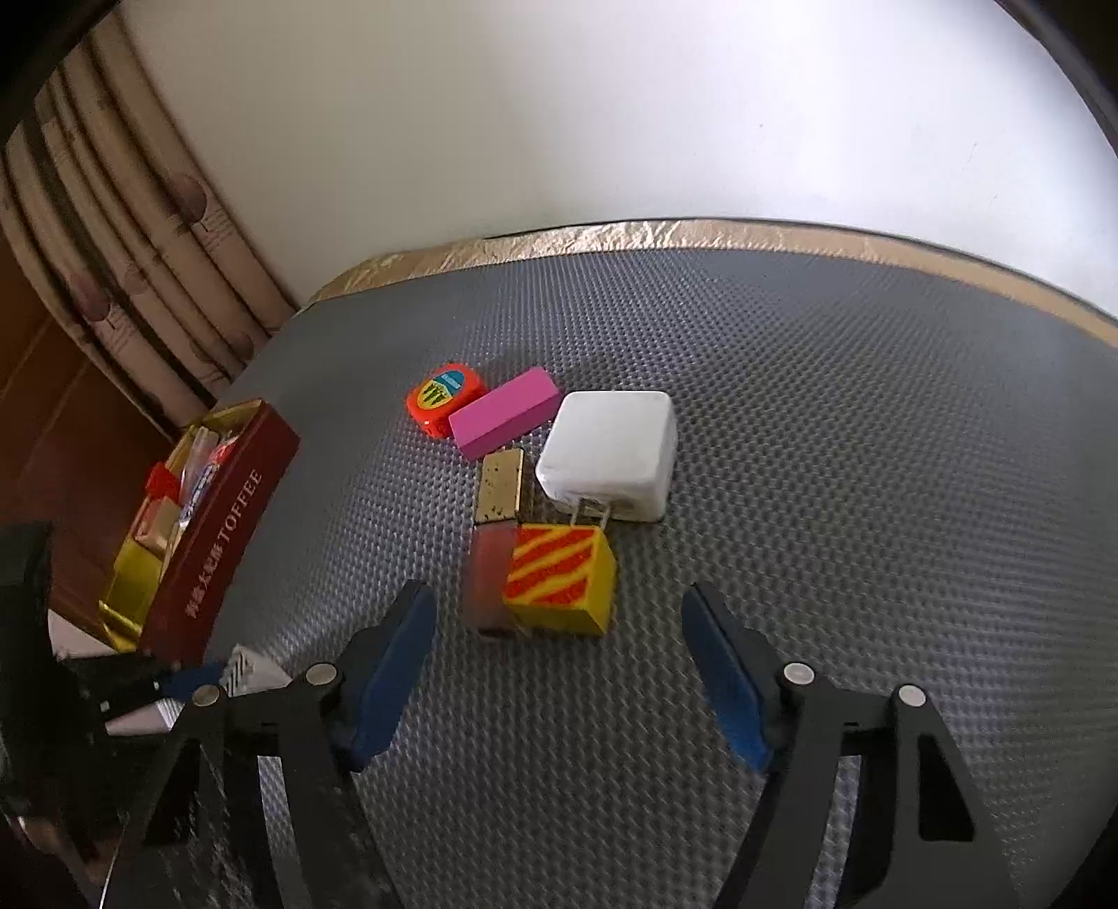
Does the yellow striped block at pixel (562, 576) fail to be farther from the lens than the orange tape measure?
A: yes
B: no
A
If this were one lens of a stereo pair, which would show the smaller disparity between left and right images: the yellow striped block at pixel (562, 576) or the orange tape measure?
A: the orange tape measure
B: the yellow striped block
A
